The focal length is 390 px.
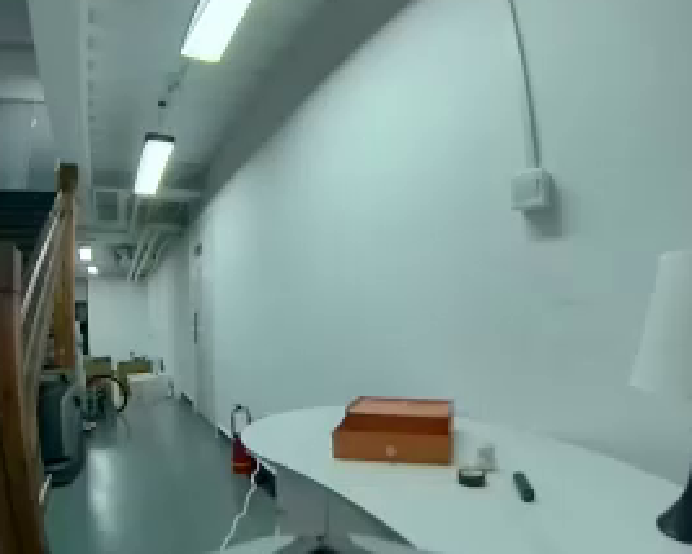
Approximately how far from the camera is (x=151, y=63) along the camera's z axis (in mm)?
2198

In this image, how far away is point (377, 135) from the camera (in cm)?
149.6

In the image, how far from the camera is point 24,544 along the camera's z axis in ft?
2.870

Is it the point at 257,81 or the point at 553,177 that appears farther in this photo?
the point at 257,81

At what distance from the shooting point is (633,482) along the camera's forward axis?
526 millimetres

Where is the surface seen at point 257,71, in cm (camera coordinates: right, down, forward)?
(-56.4, -137.4, 246.1)

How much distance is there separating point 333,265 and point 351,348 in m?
0.379

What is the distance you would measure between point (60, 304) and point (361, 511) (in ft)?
10.326

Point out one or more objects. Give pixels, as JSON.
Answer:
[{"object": "box", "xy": [392, 431]}]

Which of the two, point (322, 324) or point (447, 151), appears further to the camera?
point (322, 324)

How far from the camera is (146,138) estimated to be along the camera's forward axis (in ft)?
8.185

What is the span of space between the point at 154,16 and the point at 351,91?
1.196 meters

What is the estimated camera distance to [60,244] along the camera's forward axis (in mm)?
2635

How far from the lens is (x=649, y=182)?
697mm

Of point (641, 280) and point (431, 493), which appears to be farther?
point (641, 280)

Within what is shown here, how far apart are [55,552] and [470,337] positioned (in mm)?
1971

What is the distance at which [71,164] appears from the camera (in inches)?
112.34

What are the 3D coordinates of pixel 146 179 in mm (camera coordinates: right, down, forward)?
(-1700, -877, 3153)
